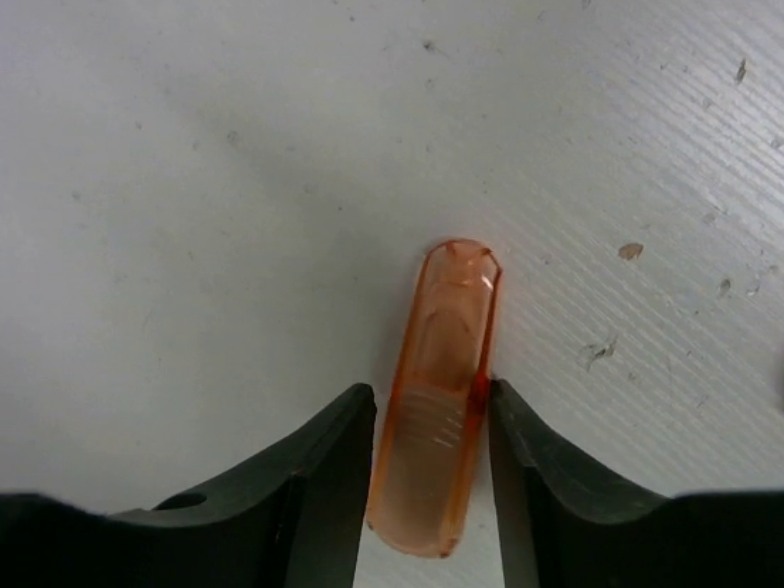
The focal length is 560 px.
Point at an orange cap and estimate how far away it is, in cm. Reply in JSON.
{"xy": [455, 303], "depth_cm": 14.3}
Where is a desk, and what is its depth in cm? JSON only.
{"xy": [207, 190], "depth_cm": 14.9}
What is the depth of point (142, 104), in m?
0.15
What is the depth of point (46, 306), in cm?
16.4
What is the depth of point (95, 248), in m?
0.16
